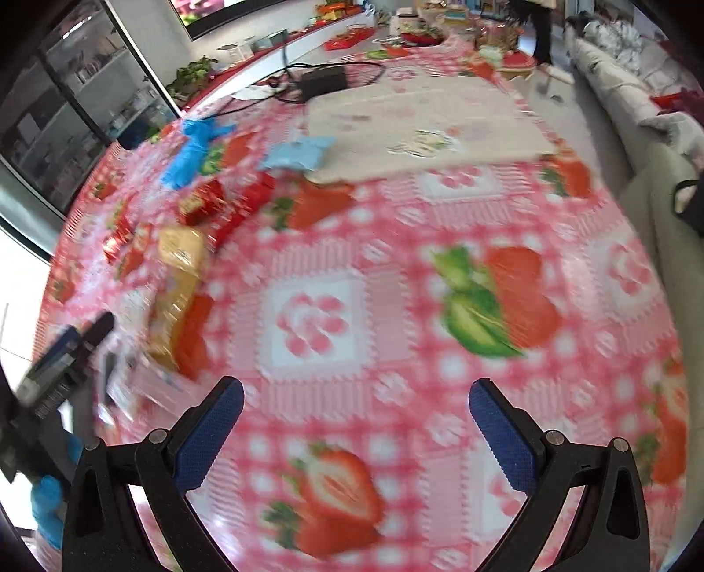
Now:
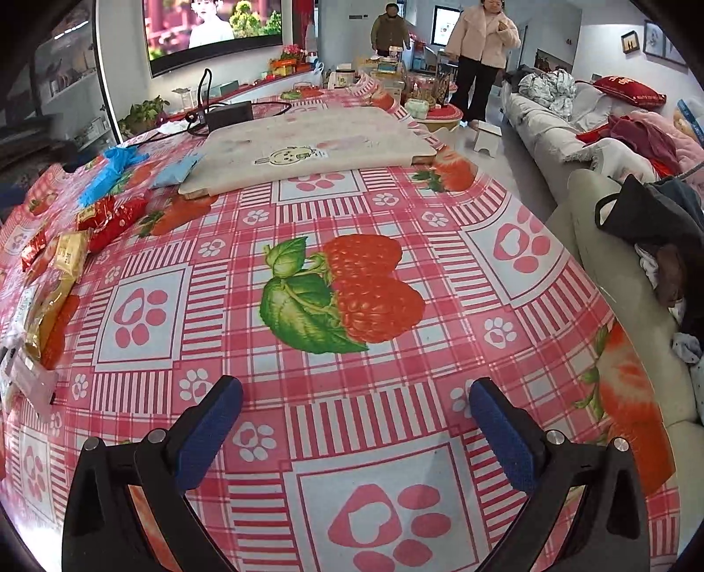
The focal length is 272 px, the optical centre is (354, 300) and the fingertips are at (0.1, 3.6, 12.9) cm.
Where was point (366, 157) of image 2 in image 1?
[498, 151]
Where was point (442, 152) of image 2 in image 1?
[559, 146]
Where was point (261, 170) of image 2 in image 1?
[402, 160]
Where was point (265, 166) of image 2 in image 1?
[404, 156]
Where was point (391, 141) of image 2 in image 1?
[512, 129]
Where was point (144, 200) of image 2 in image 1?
[263, 186]
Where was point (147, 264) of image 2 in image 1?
[299, 265]
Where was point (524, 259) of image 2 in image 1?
[629, 283]
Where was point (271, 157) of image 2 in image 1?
[406, 145]
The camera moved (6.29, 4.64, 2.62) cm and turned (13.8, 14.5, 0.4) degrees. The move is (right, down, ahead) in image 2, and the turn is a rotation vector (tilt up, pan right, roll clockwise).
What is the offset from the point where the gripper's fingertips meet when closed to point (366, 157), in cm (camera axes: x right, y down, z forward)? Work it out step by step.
Match in image 1: (498, 151)
Lens distortion: too large to triangulate
Estimated depth ≈ 21.7 cm
Right of the camera ≈ 1.1 cm
Down from the camera ≈ -12.7 cm
Offset = (right, down, depth) - fingertips = (1.1, -12.7, 21.7) - (0.1, 3.6, 12.9) = (1.0, -16.3, 8.8) cm
Between the fingers? no
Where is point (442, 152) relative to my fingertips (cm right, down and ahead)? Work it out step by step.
Match in image 1: (559, 146)
Lens distortion: too large to triangulate
Estimated depth ≈ 23.9 cm
Right of the camera ≈ 9.1 cm
Down from the camera ≈ -15.3 cm
Offset = (right, down, depth) - fingertips = (9.1, -15.3, 23.9) - (0.1, 3.6, 12.9) = (9.0, -18.9, 11.0) cm
Between the fingers? no
